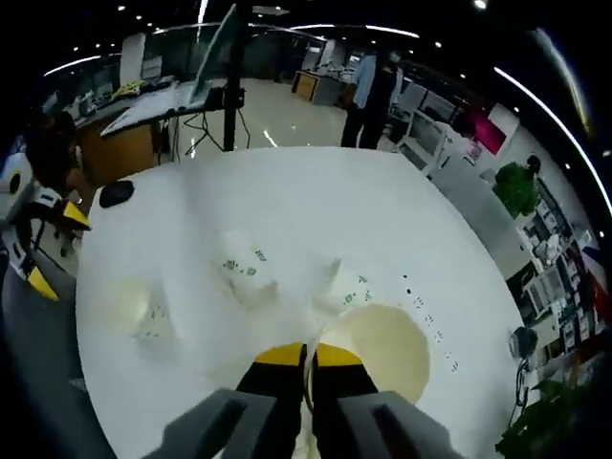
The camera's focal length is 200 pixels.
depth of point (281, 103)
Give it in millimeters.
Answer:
3119
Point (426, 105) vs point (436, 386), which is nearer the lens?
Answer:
point (436, 386)
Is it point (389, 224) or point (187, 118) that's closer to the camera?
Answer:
point (389, 224)
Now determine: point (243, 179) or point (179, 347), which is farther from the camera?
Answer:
point (243, 179)
